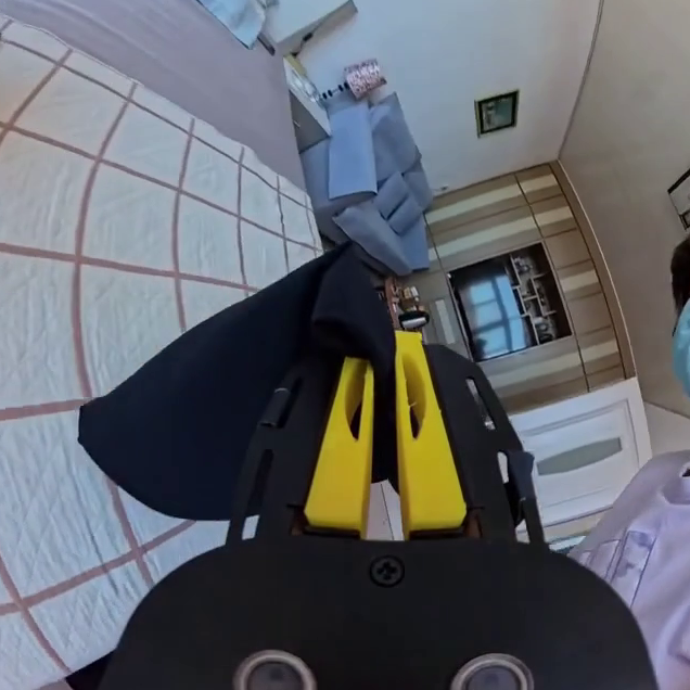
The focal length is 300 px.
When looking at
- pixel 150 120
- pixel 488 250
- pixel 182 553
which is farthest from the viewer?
pixel 488 250

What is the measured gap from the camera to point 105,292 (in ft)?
1.140

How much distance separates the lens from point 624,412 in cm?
162.6

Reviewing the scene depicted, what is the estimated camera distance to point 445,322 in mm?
3806

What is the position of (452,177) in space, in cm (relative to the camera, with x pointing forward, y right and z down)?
(336.9, 134.5, -214.6)

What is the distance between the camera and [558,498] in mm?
1832

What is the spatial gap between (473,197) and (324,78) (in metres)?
2.656

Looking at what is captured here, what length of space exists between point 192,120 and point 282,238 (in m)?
0.403

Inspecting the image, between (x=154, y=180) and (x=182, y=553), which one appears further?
(x=154, y=180)

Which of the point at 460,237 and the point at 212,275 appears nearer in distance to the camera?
the point at 212,275

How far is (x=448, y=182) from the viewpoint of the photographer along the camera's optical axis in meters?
3.484

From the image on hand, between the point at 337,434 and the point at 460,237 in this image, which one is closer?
the point at 337,434

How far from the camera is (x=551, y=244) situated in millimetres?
3212

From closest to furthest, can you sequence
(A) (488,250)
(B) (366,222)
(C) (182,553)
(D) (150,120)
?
(C) (182,553) → (D) (150,120) → (B) (366,222) → (A) (488,250)

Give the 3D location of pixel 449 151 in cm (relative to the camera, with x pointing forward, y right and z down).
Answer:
(287.2, 113.8, -218.3)

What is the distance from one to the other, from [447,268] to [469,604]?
4.086 metres

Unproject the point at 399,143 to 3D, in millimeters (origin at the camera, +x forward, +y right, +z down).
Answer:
(2306, 451, -1776)

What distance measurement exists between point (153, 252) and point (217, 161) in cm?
35.8

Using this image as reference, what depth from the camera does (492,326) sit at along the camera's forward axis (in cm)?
364.2

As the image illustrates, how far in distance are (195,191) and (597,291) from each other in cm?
428.7

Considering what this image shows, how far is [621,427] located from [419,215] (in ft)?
10.095

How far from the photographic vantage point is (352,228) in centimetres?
232.9

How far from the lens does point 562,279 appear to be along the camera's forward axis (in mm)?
3190
